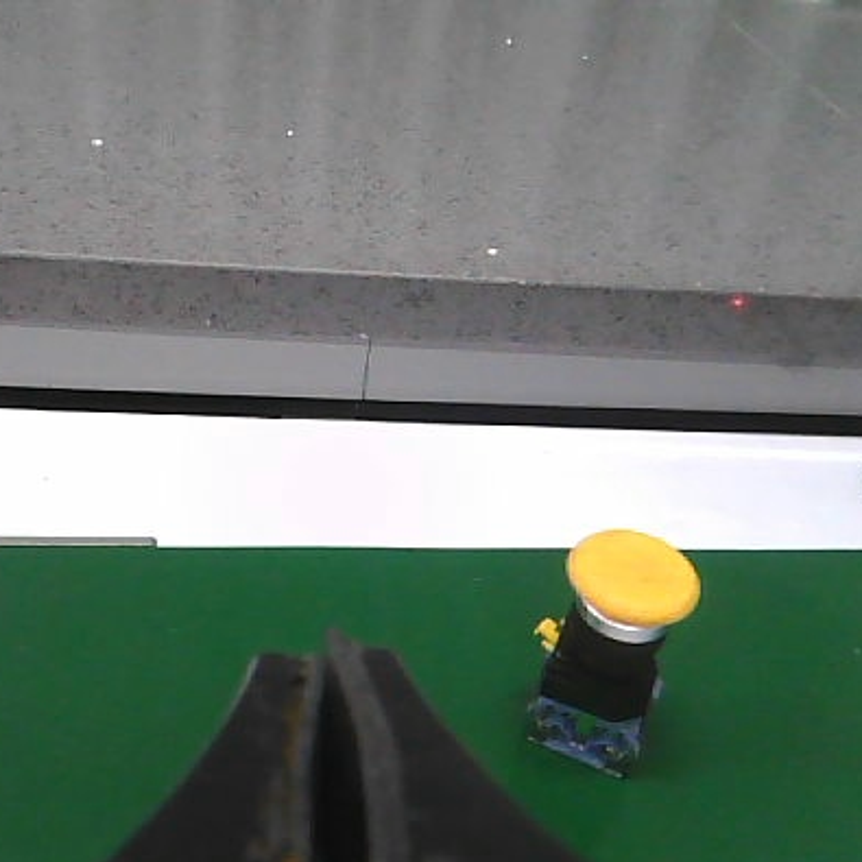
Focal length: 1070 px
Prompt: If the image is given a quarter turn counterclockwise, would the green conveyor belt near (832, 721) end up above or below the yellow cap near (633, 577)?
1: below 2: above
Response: 2

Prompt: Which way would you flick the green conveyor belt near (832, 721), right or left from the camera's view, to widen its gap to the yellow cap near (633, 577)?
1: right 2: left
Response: 1

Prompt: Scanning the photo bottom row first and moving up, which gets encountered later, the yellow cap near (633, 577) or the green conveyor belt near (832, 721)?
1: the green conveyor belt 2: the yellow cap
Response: 2

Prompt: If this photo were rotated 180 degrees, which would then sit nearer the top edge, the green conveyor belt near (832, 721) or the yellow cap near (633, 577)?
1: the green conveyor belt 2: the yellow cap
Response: 1

